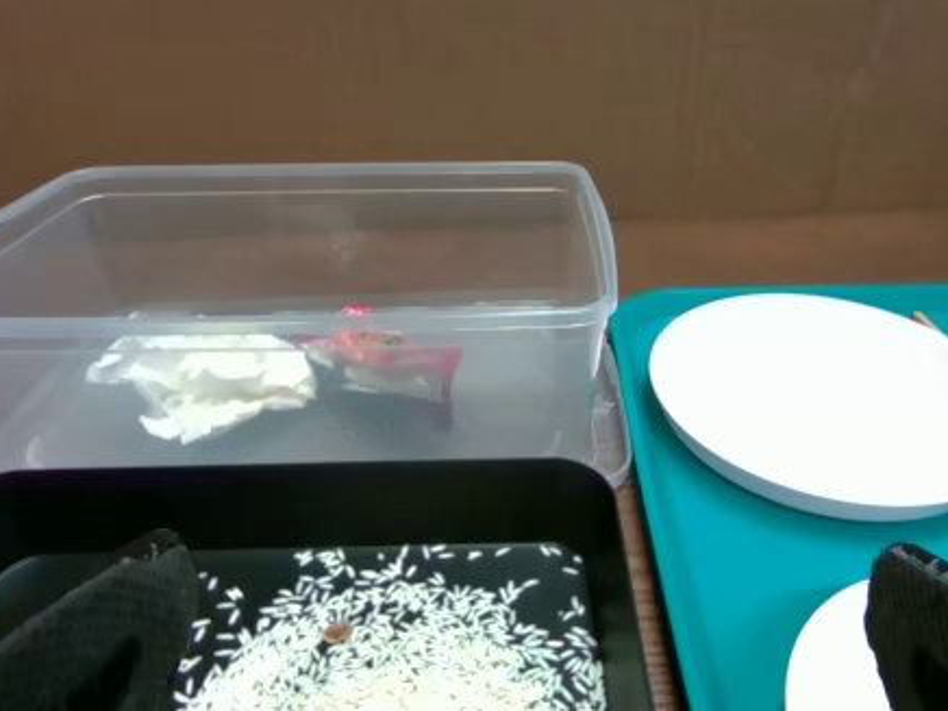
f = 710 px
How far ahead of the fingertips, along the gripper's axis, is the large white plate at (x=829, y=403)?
About 25.5 centimetres
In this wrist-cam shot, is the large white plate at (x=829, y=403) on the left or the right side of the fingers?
Right
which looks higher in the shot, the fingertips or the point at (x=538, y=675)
The fingertips
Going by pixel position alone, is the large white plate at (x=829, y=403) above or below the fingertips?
Above
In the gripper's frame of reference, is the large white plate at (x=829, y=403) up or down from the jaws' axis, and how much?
Down: 13.7 centimetres
